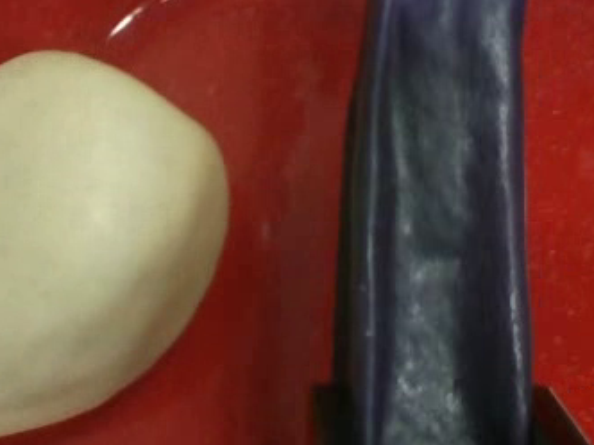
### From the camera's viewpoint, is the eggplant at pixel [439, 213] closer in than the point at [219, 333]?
Yes

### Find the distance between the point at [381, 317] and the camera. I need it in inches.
About 6.8 inches

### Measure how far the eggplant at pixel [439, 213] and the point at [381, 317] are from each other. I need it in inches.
About 0.8 inches

